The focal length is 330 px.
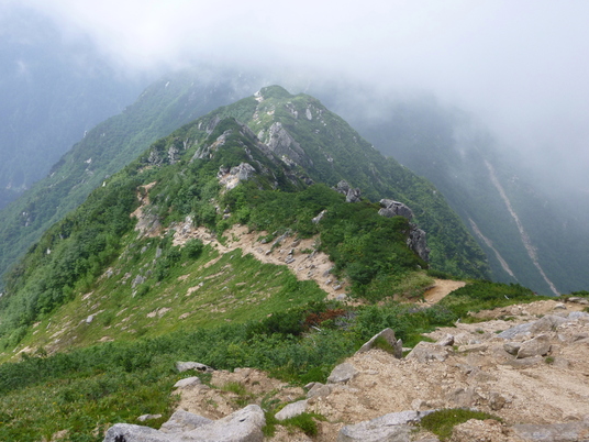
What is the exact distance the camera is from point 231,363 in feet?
46.9

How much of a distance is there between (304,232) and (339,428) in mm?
28199

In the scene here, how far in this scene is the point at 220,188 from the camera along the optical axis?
5258 cm

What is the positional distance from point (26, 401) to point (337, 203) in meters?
33.0

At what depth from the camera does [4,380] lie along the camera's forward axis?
51.8ft

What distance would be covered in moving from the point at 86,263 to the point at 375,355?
5081 centimetres

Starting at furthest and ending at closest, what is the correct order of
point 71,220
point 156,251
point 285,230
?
point 71,220 → point 156,251 → point 285,230

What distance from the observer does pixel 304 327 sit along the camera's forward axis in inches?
728

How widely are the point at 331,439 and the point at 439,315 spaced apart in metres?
13.3

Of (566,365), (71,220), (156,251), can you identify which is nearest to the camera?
(566,365)

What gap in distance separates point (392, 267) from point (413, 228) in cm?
924

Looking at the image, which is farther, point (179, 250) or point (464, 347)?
point (179, 250)

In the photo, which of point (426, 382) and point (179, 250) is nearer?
point (426, 382)

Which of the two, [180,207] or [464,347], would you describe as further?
[180,207]

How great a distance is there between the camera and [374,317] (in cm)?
1726

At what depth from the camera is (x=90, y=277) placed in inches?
1836

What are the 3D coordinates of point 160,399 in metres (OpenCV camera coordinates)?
(-4.25, 5.67, 10.37)

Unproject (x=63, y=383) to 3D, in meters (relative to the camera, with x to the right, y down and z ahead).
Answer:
(-10.16, 7.11, 14.16)

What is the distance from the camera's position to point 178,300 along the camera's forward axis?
33.8m

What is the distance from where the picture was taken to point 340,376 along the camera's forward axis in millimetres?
10913

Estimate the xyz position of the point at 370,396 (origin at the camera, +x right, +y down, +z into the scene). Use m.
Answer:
(2.22, 5.13, 9.77)

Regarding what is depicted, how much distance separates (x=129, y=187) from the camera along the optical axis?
6488 centimetres

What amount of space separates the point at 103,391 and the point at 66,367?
23.3ft
